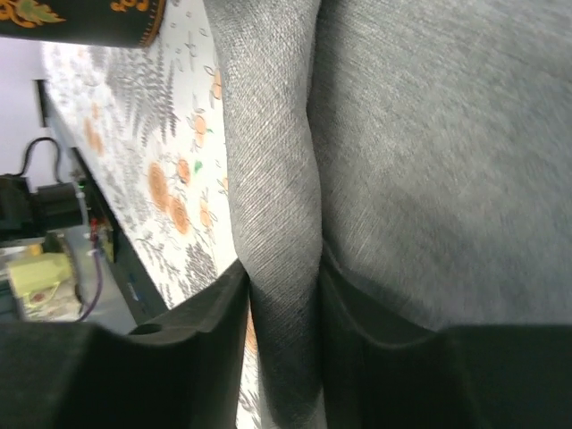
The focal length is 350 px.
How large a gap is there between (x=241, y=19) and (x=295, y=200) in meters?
0.063

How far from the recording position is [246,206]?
121 mm

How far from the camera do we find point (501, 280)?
99 millimetres

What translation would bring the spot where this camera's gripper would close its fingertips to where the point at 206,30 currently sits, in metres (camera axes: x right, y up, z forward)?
(-0.042, 0.120, 0.037)

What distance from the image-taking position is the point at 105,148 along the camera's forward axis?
0.388 metres

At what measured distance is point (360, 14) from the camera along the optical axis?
0.115m

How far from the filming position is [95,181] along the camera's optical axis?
0.483 m

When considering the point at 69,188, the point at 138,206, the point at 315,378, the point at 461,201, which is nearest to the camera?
the point at 461,201

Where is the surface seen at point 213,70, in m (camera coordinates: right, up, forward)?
(-0.040, 0.081, 0.190)

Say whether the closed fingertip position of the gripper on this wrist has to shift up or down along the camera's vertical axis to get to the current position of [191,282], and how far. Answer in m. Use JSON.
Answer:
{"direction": "down", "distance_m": 0.032}

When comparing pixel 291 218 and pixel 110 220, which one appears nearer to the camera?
pixel 291 218

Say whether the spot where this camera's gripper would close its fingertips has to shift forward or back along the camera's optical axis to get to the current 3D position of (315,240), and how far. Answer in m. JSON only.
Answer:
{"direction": "back", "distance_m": 0.025}

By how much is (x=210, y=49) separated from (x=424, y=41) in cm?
12.4

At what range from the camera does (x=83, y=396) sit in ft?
0.102

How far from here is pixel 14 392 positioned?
0.031 m

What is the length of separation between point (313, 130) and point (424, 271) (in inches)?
2.72

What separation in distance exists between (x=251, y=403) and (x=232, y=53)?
0.220 m

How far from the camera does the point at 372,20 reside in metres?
0.113

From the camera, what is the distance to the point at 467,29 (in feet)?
0.303

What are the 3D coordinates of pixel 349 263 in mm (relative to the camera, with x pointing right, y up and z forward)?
(25, -18, 143)

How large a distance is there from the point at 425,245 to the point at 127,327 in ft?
1.641

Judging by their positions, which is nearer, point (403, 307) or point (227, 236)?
point (403, 307)

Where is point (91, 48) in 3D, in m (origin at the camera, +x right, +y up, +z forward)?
(-0.198, 0.173, 0.353)

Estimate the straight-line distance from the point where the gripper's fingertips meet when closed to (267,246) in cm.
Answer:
3.2

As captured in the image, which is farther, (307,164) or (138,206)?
(138,206)

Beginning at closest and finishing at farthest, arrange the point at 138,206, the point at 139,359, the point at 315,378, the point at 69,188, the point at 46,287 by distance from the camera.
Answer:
the point at 139,359, the point at 315,378, the point at 138,206, the point at 69,188, the point at 46,287

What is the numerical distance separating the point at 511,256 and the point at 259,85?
0.092 m
